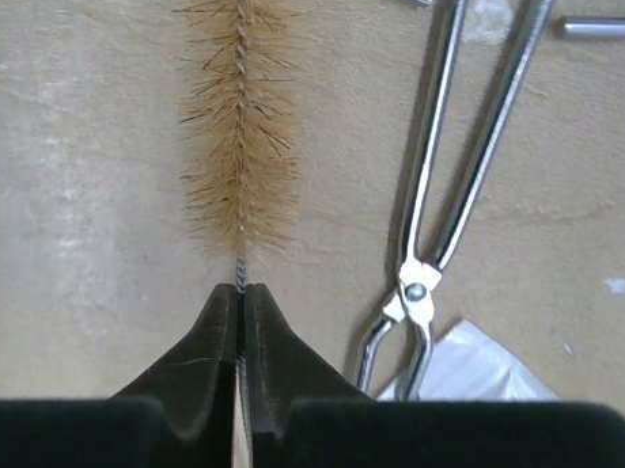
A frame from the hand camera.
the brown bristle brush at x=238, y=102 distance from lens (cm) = 14.1
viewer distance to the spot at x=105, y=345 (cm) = 16.3
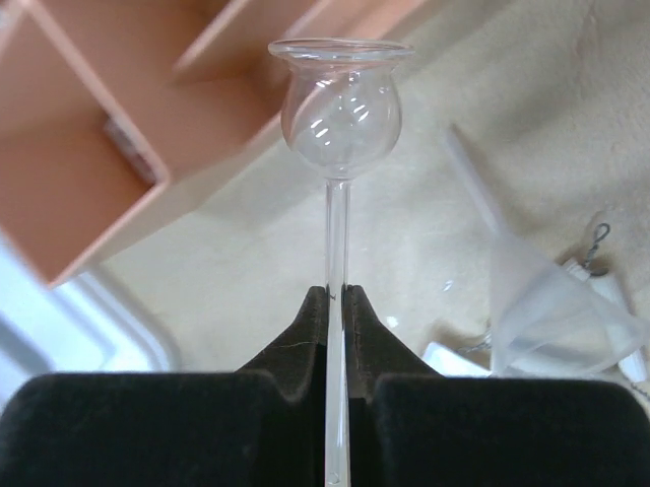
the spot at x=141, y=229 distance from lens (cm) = 17.1
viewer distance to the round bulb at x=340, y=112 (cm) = 12.5
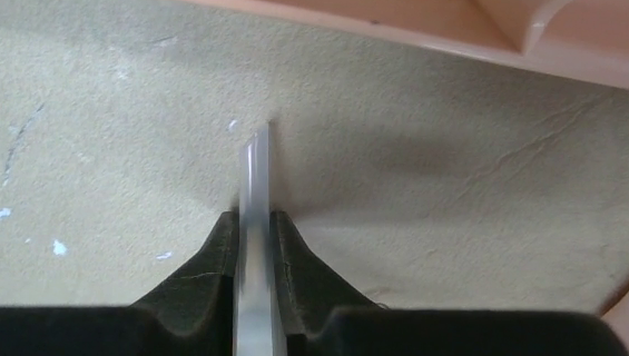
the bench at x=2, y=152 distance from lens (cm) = 13.5
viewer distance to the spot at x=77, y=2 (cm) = 10.9
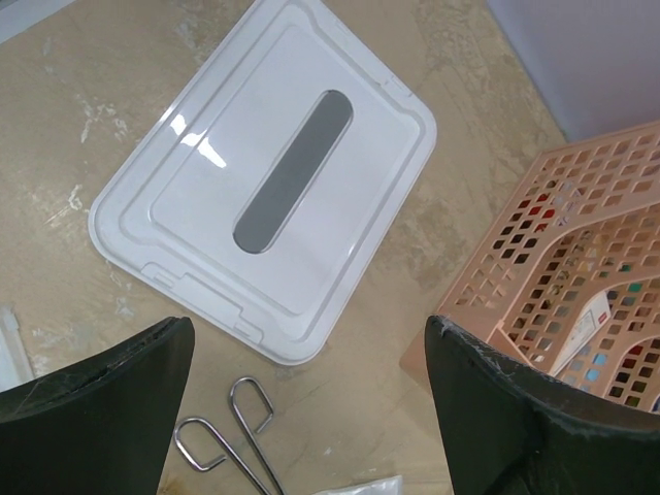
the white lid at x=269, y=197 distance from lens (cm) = 37.2
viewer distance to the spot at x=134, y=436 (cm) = 10.3
